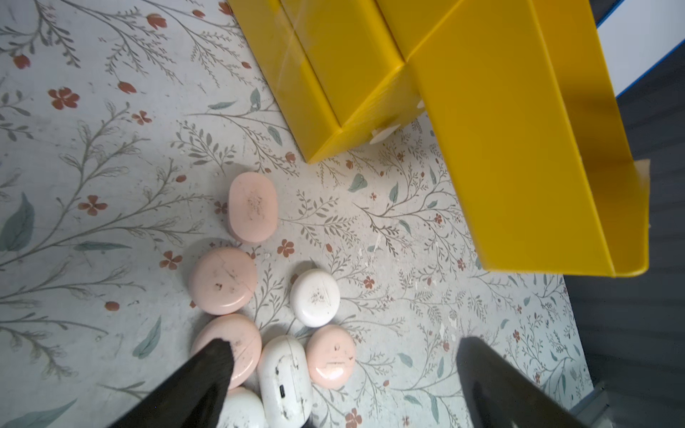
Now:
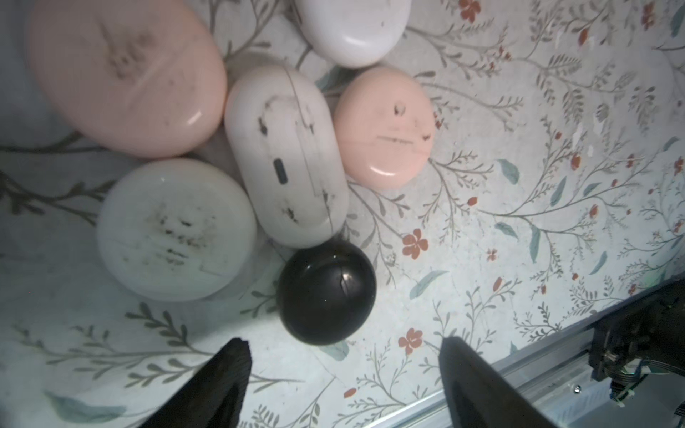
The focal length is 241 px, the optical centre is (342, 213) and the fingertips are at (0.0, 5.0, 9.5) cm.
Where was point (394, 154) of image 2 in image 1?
[335, 370]
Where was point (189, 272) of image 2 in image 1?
out of view
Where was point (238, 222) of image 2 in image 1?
[259, 422]
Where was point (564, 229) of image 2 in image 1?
[453, 393]
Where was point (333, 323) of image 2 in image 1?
out of view
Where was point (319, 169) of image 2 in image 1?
[300, 387]
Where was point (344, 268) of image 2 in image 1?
out of view
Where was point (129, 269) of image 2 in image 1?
out of view
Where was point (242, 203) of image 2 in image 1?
[261, 410]
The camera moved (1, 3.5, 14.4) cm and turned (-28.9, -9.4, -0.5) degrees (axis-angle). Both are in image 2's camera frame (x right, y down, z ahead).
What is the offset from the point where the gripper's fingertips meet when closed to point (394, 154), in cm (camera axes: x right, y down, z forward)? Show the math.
In image 1: (335, 370)
Lens distortion: small, but non-square pixels can throw off triangulation
Depth by eye: about 10.5 cm
Right of the camera: about 2.3 cm
Down from the camera: about -2.4 cm
Offset = (right, down, depth) - fingertips = (2.3, -2.4, 10.5) - (0.0, 5.0, 9.5) = (2.3, -7.4, 1.0) cm
Is that point where the fingertips would close? no
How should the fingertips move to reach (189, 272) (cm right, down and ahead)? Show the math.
In image 1: out of view, so can't triangulate
Depth by eye: about 8.4 cm
Right of the camera = (x - centre x) * depth / focal length = (189 - 342) * 8.4 / 241 = -5.3 cm
Down from the camera = (y - centre y) * depth / focal length = (272 - 213) * 8.4 / 241 = 2.1 cm
Offset = (right, down, depth) - fingertips = (-5.3, 2.1, 8.4) - (0.0, 5.0, 9.5) = (-5.3, -2.9, -1.1) cm
Is that point where the fingertips would close? no
